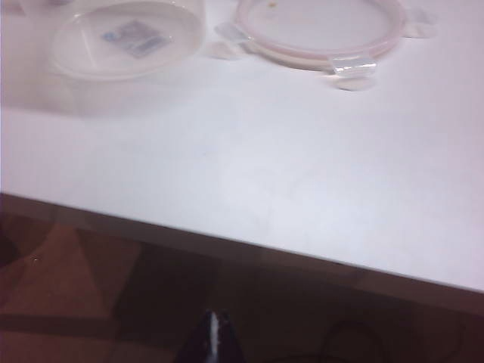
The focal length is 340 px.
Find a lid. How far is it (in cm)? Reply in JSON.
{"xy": [306, 29], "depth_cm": 31.5}
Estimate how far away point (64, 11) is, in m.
0.353
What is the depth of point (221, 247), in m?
0.187
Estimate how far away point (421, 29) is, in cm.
31.7
